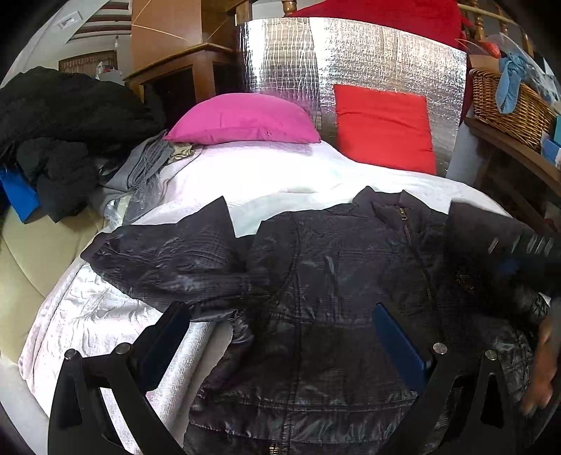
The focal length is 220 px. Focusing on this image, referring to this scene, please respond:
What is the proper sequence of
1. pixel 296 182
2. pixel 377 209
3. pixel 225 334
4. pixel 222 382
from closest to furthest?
1. pixel 222 382
2. pixel 225 334
3. pixel 377 209
4. pixel 296 182

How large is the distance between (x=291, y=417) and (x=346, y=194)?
413 mm

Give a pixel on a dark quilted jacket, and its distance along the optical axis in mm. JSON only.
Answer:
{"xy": [333, 280], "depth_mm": 240}

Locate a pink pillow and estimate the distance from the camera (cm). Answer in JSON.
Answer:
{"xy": [242, 121], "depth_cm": 45.8}

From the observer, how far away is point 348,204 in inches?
14.51

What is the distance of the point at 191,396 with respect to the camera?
15.1 cm

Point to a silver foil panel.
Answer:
[351,60]

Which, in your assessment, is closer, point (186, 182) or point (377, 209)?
point (377, 209)

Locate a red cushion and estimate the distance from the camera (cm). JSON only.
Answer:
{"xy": [382, 126], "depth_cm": 64.7}

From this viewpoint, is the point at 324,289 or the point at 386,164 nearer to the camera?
the point at 324,289

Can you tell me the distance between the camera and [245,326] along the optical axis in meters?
0.191

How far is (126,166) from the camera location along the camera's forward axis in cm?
40.1

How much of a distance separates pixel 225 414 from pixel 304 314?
0.125 meters

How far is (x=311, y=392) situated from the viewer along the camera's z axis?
0.147 metres

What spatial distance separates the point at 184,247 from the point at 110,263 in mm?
169

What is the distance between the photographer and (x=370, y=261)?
0.259m

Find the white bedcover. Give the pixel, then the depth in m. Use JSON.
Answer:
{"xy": [281, 175], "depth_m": 0.481}

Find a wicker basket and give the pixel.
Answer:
[531,117]

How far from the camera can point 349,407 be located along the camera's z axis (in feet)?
0.431

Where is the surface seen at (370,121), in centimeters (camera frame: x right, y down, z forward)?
(33.7, -44.0, 65.9)

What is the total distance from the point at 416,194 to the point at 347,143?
35.6 centimetres

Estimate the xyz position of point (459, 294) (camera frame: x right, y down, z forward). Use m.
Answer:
(0.238, 0.071, 0.205)

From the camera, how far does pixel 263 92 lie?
0.774 m
